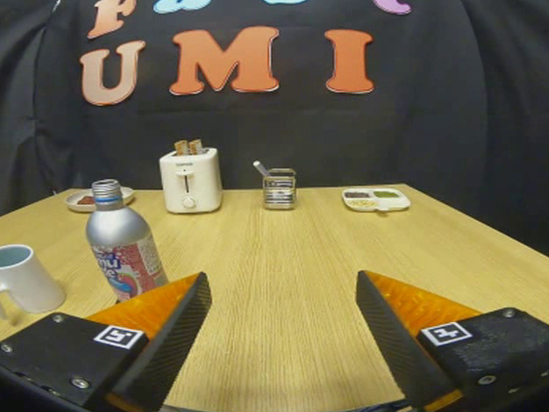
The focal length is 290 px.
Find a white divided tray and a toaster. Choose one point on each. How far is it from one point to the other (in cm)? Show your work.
White divided tray: pixel (375, 198), depth ≈ 72.2 cm
Toaster: pixel (190, 180), depth ≈ 70.8 cm
Difference in the image plane ≈ 48.3 cm
Depth difference = 72.2 − 70.8 = 1.4 cm
Straight-line distance = √(difference in the image plane² + depth difference²) = √(48.3² + 1.4²) = 48.3 cm
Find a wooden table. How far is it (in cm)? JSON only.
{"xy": [266, 263], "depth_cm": 43.5}
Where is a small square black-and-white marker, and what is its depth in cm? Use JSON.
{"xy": [118, 335], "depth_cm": 6.9}
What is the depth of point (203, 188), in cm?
72.4
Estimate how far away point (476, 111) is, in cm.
81.7
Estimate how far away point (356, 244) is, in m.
0.480
